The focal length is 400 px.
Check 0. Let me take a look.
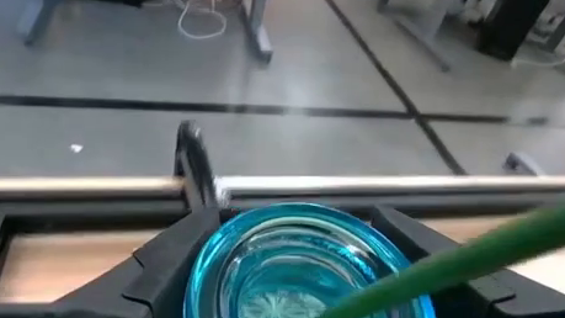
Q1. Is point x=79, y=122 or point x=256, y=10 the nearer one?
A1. point x=79, y=122

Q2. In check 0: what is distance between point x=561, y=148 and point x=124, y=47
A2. 2.42 metres

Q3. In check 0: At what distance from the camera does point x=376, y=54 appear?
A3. 2.67 metres

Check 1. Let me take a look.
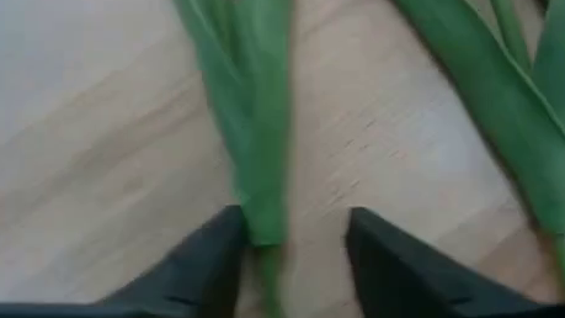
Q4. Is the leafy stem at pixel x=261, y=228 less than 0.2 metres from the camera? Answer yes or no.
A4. yes

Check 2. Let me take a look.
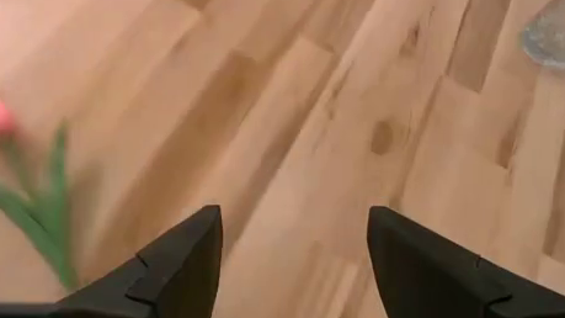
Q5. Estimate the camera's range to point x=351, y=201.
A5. 0.32 metres

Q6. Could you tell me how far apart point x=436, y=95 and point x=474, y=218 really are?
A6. 0.12 metres

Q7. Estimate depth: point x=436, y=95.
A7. 0.38 metres

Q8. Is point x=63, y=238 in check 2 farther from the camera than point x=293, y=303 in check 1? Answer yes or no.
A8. yes

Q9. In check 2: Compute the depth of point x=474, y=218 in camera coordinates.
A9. 0.33 metres

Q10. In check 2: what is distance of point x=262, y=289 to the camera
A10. 0.28 metres

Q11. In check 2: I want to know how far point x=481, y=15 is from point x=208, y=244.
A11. 0.45 metres

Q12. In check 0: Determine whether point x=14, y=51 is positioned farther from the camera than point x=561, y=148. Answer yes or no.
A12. no

